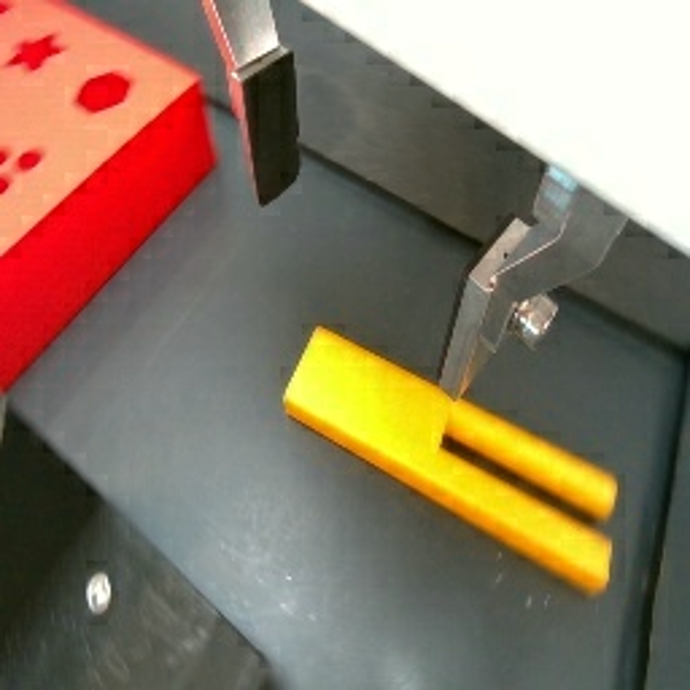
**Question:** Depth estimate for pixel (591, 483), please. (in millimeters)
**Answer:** 184

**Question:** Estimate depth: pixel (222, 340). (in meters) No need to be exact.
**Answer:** 0.24

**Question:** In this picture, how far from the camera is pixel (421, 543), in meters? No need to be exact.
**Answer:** 0.19

